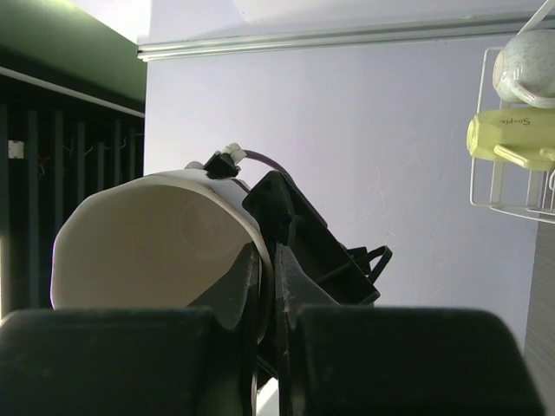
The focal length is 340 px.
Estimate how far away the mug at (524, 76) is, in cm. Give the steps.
Real size ≈ 9.5 cm
Opposite edges: (524, 32), (524, 102)
Size in pixels = 102 - 32 = 70 px
Distance = focal length × real size / size in pixels = 340 × 9.5 / 70 = 46.1 cm
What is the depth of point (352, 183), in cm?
78.8
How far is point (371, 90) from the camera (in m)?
0.76
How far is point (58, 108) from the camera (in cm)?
193.9
